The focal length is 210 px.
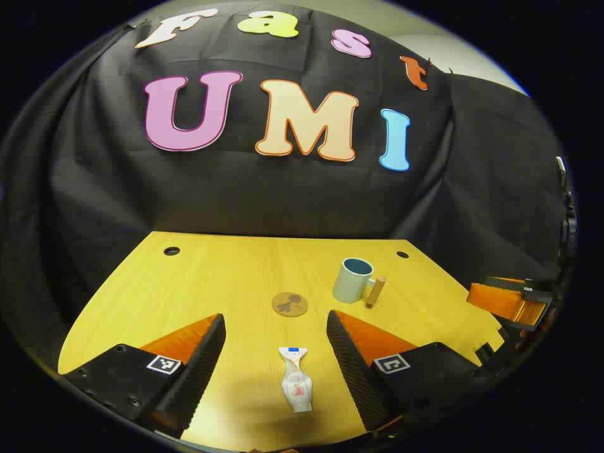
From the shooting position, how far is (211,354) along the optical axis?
0.286 feet

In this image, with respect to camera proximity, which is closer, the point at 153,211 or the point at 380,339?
the point at 380,339

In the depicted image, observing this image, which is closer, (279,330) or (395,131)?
(279,330)

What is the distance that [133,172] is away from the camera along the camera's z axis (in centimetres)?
46.9

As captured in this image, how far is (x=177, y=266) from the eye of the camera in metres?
0.46

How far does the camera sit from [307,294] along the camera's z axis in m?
0.46

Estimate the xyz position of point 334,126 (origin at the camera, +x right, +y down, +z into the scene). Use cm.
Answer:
(11.4, -36.9, 57.6)

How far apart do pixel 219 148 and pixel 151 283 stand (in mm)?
470

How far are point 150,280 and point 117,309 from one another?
0.14 meters

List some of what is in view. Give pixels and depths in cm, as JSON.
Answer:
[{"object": "toothpaste", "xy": [296, 383], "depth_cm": 21.6}]

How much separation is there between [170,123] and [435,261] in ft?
3.71

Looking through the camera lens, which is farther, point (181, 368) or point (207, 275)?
point (207, 275)

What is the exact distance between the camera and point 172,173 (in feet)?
1.71

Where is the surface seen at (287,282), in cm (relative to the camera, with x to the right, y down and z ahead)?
(-3.4, 16.1, 49.3)

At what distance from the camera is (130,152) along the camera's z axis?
0.43m

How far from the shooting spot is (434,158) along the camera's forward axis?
0.66 meters

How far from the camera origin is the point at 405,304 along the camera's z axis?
410 millimetres

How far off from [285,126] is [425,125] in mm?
573
